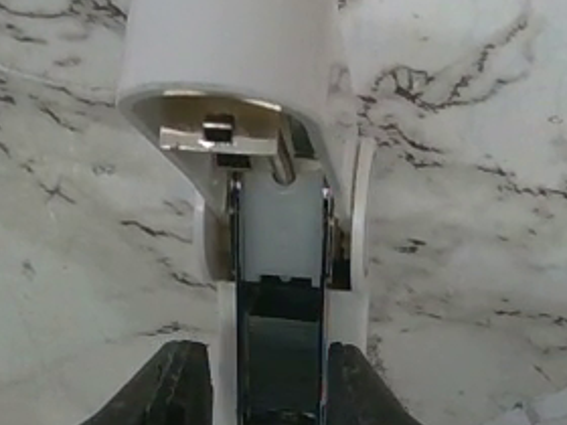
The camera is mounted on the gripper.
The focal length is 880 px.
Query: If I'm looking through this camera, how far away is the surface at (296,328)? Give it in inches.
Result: 5.8 inches
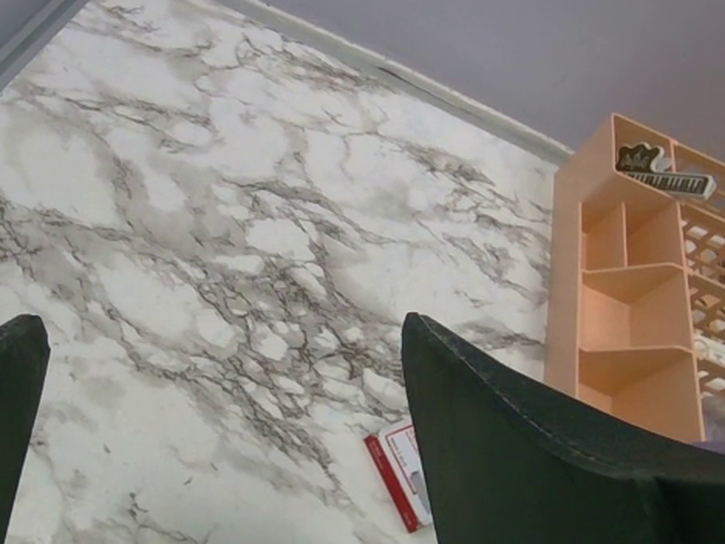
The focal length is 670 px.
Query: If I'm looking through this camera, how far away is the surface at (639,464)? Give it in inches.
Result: 2.9 inches
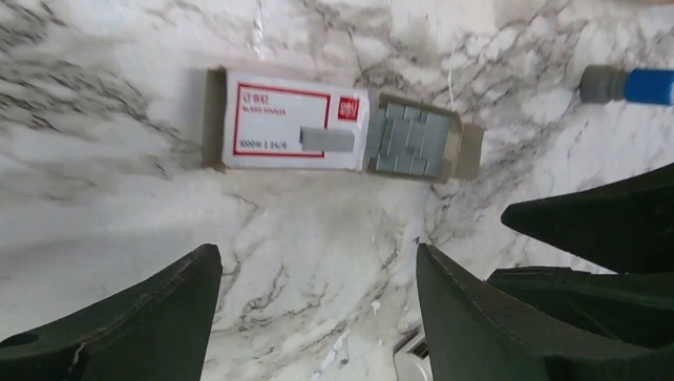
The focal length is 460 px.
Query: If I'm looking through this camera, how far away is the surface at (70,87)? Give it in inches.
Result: 5.8 inches
